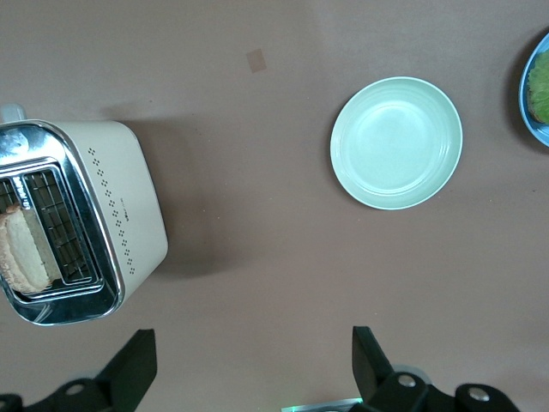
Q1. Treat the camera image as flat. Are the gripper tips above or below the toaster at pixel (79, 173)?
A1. In the camera image, the gripper tips are below the toaster at pixel (79, 173).

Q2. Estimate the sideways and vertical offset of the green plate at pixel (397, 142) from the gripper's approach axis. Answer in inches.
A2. Move the gripper 7.8 inches right and 5.4 inches up.

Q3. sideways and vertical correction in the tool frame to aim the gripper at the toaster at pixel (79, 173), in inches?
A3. The alignment correction needed for the toaster at pixel (79, 173) in gripper coordinates is 8.4 inches left and 3.3 inches up.

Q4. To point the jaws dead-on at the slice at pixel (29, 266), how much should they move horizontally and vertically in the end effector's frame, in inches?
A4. To line the gripper up with the slice at pixel (29, 266) in its own frame, it should move 10.7 inches left and 0.8 inches down.

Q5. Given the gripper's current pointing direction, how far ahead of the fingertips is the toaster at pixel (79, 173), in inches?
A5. Estimated 8.4 inches.

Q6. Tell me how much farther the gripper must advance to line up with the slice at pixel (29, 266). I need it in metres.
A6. 0.209 metres forward.

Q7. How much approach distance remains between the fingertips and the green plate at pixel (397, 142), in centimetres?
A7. 36.6 centimetres.

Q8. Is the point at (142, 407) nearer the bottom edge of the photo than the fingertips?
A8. Yes.

